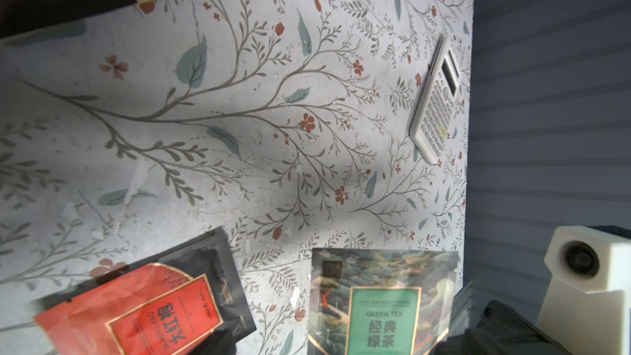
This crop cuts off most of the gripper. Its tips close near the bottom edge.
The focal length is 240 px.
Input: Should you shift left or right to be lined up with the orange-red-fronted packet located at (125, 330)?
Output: From the hand's current position, the orange-red-fronted packet located at (125, 330) is to the left.
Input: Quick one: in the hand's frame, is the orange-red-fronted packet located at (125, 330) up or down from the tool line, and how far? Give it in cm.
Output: The up/down offset of the orange-red-fronted packet located at (125, 330) from the tool axis, in the tool frame, is 3.2 cm down.
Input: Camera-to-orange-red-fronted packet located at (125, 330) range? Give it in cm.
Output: The range from the camera to the orange-red-fronted packet located at (125, 330) is 13.6 cm.
